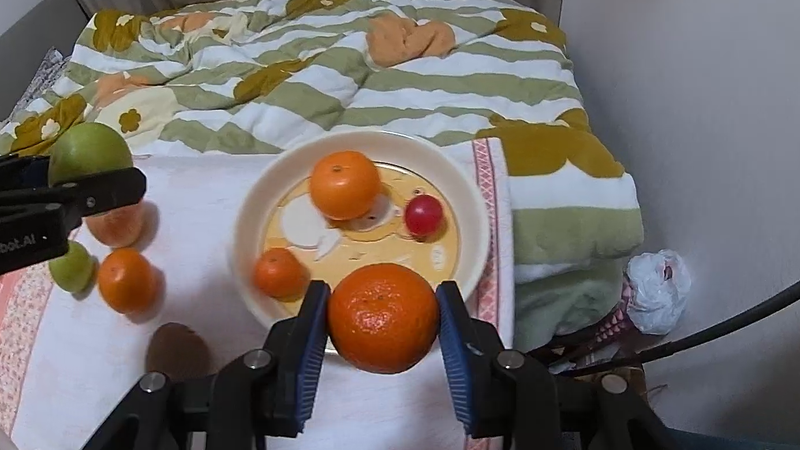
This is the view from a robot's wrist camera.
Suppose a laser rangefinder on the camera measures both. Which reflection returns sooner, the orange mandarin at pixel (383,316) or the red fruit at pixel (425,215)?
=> the orange mandarin
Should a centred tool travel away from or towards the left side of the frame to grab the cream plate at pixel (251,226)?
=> towards
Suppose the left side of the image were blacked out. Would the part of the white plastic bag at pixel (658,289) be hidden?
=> no
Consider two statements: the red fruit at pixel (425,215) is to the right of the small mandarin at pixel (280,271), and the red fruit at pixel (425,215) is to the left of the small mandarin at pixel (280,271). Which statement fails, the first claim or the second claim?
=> the second claim
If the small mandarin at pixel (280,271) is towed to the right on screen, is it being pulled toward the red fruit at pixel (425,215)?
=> yes
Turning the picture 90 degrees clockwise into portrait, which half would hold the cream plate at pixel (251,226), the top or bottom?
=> top
